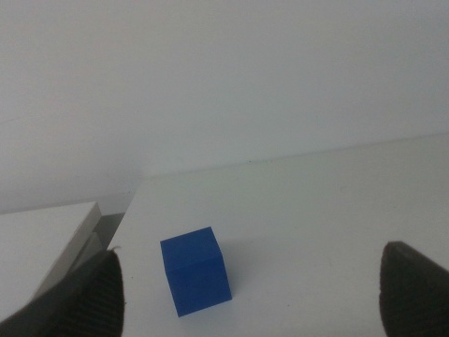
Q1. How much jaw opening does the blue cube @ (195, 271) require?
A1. 0.048m

